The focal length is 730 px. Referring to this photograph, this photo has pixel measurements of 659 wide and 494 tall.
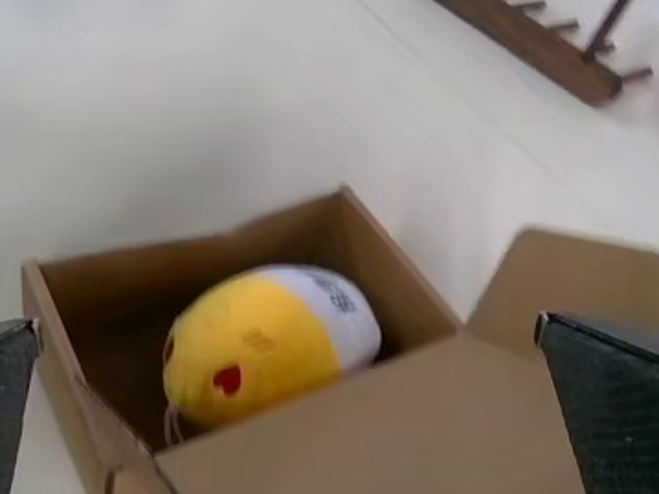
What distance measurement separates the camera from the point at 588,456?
3.70 inches

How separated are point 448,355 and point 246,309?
0.077 metres

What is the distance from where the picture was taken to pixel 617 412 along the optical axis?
86 millimetres

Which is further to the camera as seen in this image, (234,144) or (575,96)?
(575,96)

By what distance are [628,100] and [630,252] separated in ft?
1.278

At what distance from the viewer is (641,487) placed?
0.080m

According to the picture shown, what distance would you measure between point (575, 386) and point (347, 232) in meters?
0.236

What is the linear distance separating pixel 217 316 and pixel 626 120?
0.419m

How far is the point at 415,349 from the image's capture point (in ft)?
0.925

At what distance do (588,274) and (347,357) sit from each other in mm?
90

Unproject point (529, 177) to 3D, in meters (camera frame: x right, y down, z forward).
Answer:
(0.128, -0.045, 0.486)

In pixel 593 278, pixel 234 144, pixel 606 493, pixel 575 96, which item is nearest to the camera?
pixel 606 493

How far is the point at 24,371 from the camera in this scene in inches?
3.82

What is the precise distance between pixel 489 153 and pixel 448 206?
7.2cm

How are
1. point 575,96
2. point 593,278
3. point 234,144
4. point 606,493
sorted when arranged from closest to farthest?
point 606,493, point 593,278, point 234,144, point 575,96

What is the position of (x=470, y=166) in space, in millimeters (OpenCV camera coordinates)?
(89, -52, 479)

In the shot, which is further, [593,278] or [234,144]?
[234,144]

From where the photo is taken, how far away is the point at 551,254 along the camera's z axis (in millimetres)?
265

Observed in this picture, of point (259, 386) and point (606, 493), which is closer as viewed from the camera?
point (606, 493)

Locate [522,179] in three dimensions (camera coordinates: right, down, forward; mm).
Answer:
(122, -44, 482)

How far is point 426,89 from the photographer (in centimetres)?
53.3

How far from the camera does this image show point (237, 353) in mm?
262

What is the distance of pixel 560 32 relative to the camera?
64.1cm
